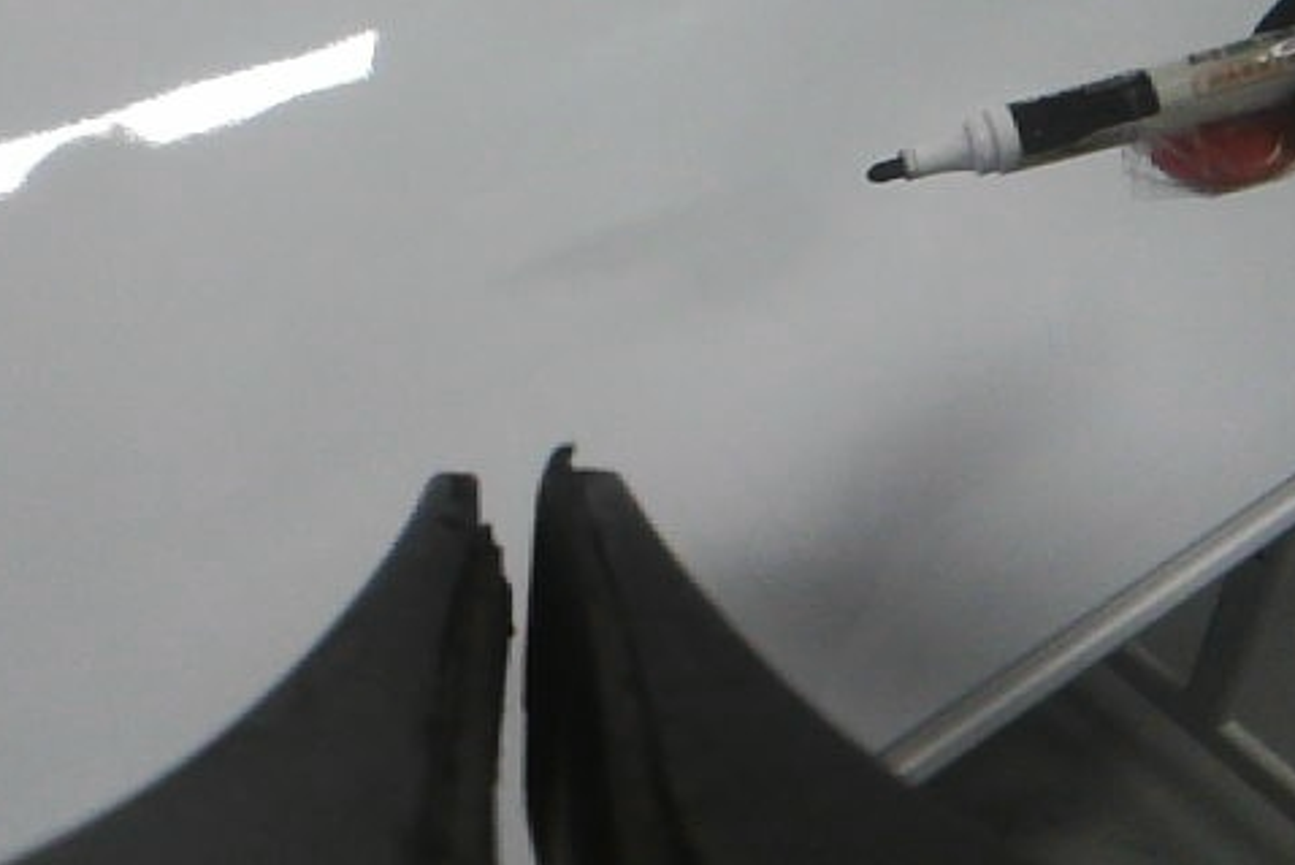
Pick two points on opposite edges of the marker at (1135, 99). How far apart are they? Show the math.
True size ≈ 1.4 cm
Edges: (1127, 71), (1147, 136)
Size in the image = sqrt((1147 - 1127)^2 + (136 - 71)^2) = 68 px
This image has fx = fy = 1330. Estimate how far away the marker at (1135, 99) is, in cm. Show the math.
Distance from the camera = focal length * true size / size in the image = 1330 * 1.4 / 68 = 27.4 cm
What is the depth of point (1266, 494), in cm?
53.3
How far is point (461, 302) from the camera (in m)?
0.393
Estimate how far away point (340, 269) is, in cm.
37.8
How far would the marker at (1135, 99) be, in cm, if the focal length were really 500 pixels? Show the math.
Distance from the camera = focal length * true size / size in the image = 500 * 1.4 / 68 = 10.3 cm
